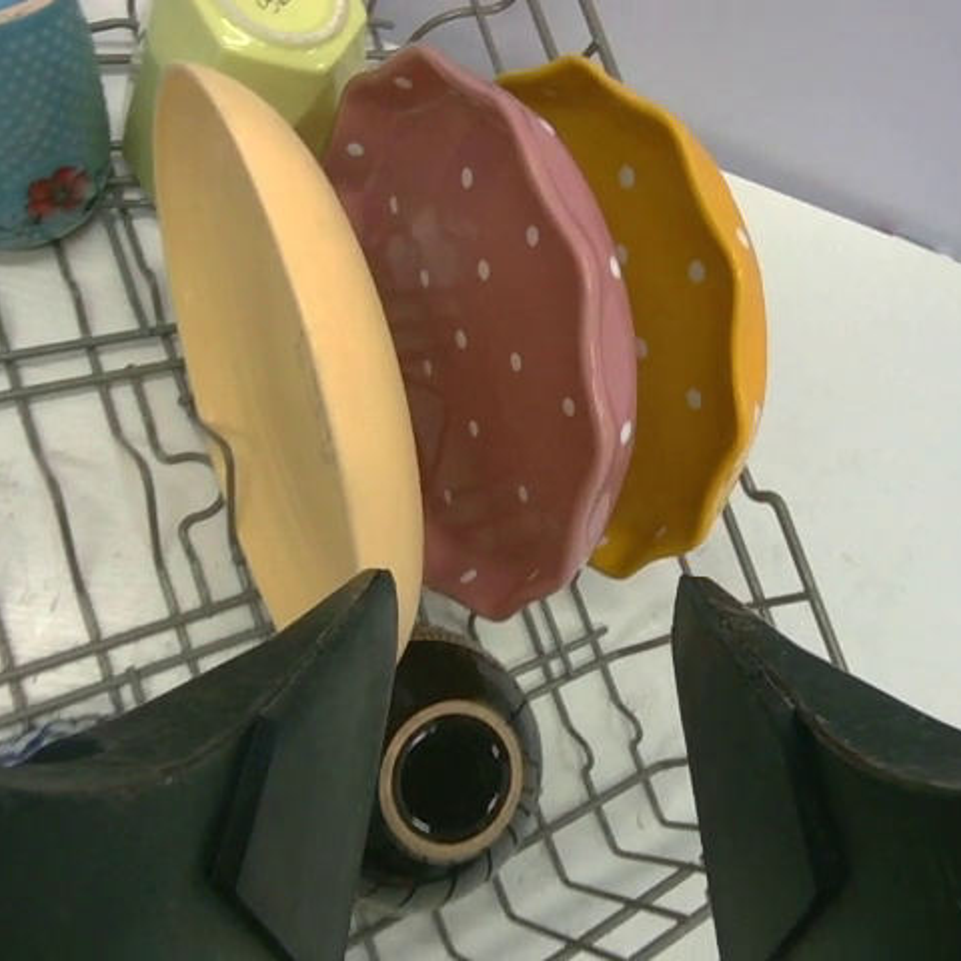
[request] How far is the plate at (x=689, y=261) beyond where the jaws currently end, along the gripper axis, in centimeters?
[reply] The forward distance from the fingertips along the tool axis to the plate at (x=689, y=261) is 14.6 cm.
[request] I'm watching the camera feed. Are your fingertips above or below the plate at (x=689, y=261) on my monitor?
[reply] The fingertips appear below the plate at (x=689, y=261) in the image.
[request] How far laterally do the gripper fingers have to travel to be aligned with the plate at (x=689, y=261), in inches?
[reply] The arm's lateral step to align the jaws with the plate at (x=689, y=261) is 1.9 in to the right.
